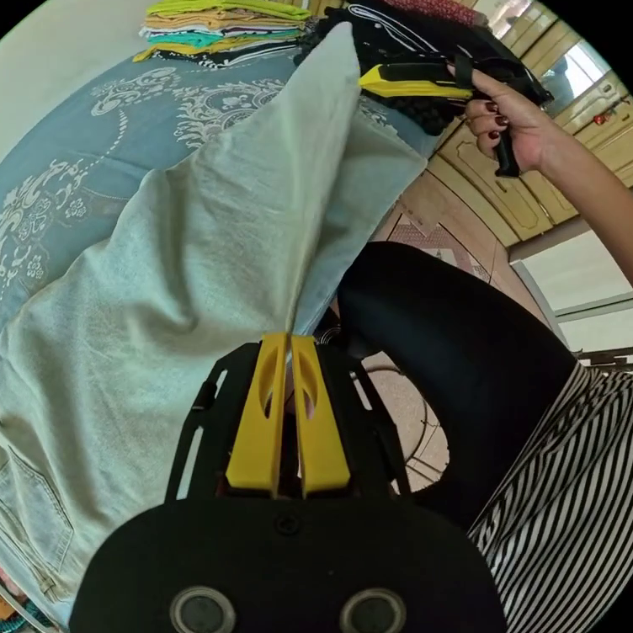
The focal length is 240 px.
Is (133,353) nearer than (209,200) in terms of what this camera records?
Yes

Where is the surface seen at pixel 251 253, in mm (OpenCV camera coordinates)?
(-139, -139, 497)

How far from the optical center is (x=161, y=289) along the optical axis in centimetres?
42.1

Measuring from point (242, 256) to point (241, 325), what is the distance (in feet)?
0.507

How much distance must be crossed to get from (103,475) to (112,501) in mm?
69

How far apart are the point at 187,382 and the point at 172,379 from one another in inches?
1.29

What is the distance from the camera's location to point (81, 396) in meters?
0.325

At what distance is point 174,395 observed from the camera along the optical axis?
1.283 ft

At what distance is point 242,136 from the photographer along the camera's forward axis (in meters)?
0.581

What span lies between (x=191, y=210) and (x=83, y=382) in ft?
1.531

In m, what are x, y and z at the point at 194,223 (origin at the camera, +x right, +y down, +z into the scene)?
(-0.274, -0.222, 0.482)

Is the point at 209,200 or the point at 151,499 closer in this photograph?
the point at 151,499

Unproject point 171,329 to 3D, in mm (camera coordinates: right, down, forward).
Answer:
(-289, 20, 417)

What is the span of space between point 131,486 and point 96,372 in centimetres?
26.4

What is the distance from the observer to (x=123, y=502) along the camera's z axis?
0.969 feet

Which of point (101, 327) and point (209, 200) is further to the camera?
point (209, 200)

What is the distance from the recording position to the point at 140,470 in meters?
0.333

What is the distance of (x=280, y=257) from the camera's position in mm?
508

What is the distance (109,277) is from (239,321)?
12.88 inches

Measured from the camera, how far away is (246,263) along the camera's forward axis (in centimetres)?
49.0

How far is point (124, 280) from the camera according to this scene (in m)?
0.406
